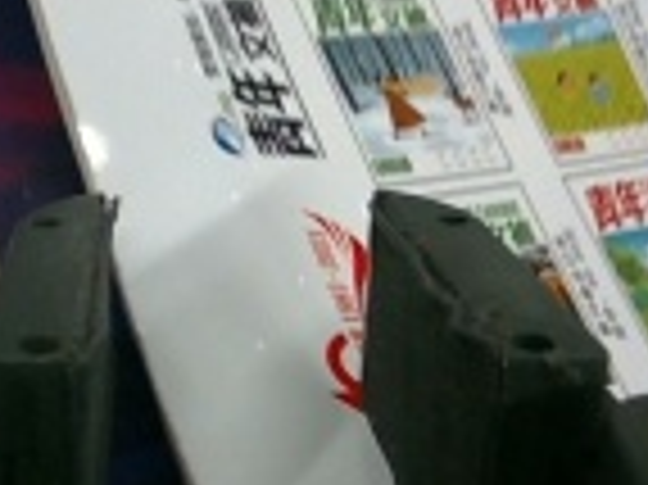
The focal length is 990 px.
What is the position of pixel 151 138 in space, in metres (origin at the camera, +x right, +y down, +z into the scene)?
(-0.024, -0.015, 0.136)

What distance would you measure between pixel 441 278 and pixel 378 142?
79 mm

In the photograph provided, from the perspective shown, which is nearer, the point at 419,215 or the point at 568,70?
the point at 419,215

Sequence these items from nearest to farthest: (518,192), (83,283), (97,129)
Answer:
(83,283)
(97,129)
(518,192)

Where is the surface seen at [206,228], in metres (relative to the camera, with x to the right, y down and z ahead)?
(-0.016, -0.002, 0.134)

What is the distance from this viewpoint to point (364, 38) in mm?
174

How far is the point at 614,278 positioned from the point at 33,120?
4.04 inches

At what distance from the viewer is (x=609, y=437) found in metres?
0.076

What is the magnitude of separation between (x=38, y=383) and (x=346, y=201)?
3.55 inches

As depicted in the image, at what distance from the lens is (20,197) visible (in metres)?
0.127

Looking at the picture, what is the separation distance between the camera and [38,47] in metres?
0.143

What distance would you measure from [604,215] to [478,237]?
0.093m

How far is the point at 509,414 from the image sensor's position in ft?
0.253

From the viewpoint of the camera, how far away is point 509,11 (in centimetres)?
19.0

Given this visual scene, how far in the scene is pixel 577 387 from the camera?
0.077 metres

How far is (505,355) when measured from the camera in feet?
0.251

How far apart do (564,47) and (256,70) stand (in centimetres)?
6.5

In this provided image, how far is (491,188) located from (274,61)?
4.4 cm

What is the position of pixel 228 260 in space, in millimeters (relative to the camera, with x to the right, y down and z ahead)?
(-13, 2, 133)

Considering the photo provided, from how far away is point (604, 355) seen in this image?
78 mm

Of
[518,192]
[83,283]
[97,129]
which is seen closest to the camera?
[83,283]

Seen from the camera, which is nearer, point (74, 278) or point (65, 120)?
point (74, 278)

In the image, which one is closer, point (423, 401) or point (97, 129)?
point (423, 401)
